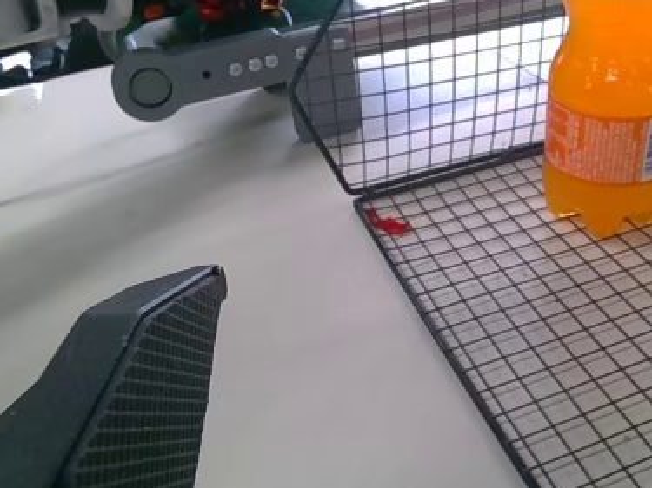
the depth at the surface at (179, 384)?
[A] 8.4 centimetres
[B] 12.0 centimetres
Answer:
A
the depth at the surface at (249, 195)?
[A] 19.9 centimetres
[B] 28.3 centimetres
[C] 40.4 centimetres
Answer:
C
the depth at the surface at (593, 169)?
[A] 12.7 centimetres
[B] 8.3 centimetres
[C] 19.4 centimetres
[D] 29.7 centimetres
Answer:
D
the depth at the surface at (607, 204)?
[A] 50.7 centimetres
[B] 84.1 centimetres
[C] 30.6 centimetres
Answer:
C
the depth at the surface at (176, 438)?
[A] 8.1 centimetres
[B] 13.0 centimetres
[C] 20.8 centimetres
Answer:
A
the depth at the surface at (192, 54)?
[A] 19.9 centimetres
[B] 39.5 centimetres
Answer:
B
